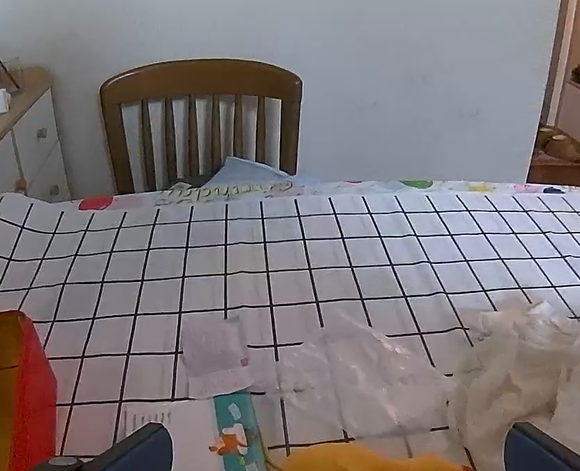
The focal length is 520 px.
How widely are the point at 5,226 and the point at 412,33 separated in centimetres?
103.5

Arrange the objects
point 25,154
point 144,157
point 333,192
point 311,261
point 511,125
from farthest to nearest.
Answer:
point 511,125 > point 144,157 > point 25,154 > point 333,192 > point 311,261

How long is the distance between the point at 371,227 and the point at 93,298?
0.285 meters

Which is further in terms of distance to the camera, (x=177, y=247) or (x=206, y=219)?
(x=206, y=219)

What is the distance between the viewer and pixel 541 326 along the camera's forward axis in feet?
1.226

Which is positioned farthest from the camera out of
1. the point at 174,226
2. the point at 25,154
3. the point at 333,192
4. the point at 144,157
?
the point at 144,157

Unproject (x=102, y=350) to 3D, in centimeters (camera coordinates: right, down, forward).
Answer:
(-15.0, 8.7, 38.7)

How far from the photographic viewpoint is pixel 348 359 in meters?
0.377

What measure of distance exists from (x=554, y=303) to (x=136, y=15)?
1.045 m

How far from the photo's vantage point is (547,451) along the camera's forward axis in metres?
0.097

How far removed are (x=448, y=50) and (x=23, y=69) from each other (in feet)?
3.388

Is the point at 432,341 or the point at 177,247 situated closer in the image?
the point at 432,341

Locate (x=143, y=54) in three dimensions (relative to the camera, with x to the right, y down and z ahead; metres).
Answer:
(-0.342, -0.425, 1.127)

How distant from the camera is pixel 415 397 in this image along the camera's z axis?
0.343m

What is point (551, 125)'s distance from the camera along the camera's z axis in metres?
2.935

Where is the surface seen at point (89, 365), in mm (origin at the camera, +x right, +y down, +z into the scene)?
(-157, 96, 374)

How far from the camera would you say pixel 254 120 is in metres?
1.155

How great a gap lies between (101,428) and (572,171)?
2784 mm

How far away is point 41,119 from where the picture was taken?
1.018 metres

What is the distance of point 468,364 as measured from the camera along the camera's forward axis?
0.368 m

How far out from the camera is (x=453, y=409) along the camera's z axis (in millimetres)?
332

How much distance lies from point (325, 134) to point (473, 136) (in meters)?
0.420

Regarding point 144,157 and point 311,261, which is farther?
point 144,157
